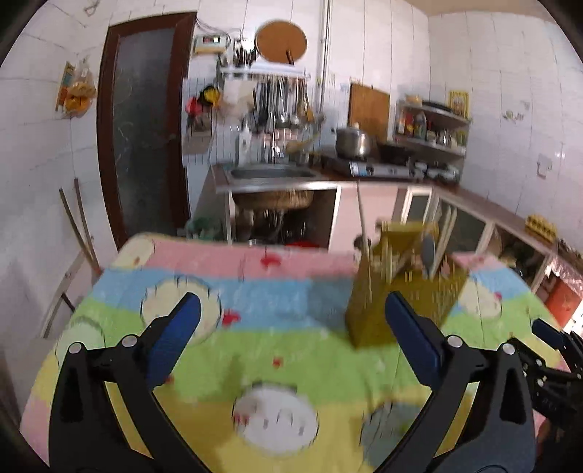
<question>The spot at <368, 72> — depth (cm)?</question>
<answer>I'd say 143.9 centimeters.</answer>
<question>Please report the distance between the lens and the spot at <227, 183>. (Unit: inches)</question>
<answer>Roughly 38.1 inches from the viewpoint.</answer>
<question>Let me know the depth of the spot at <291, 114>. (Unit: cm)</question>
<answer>Close to 135.4 centimeters.</answer>
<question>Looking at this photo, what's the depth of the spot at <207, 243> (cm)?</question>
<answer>Around 48.9 centimeters.</answer>
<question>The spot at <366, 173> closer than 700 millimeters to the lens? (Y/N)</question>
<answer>N</answer>
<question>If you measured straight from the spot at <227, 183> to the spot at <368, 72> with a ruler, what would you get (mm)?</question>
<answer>Best guess: 1508 millimeters.</answer>
